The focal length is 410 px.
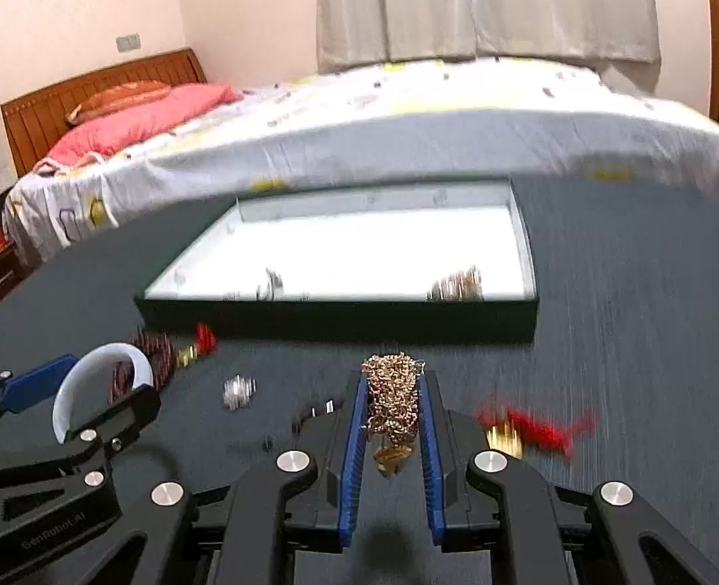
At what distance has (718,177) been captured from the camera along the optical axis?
439 millimetres

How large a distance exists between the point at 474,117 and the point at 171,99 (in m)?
1.378

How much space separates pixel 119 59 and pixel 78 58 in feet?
0.863

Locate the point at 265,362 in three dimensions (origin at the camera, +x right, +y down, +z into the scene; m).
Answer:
(-0.066, 0.049, 0.278)

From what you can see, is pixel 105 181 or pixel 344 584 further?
pixel 105 181

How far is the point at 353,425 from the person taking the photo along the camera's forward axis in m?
0.097

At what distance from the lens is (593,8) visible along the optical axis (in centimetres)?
126.5

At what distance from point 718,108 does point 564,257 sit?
2.089 metres

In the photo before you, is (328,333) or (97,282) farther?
(97,282)

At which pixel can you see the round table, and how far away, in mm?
[692, 418], 163 mm

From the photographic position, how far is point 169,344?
0.296 m

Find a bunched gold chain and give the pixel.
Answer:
[392,395]

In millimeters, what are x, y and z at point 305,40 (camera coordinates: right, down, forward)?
(-309, -1315, 1843)

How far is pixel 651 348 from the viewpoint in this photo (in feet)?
0.700

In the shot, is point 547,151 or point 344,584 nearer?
point 344,584

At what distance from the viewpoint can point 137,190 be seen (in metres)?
0.817

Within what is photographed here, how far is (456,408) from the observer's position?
21.6 cm

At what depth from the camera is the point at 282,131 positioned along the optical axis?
67.2 centimetres

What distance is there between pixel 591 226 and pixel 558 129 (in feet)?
0.769
